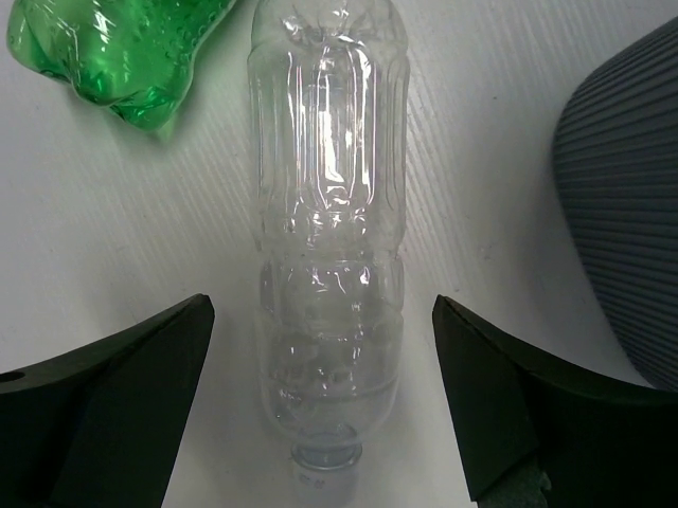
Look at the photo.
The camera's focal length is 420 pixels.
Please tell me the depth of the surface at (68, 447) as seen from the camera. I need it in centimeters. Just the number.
7.2
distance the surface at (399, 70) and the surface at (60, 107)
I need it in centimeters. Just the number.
16.3
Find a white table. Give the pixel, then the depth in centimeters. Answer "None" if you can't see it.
(117, 222), 20.3 cm
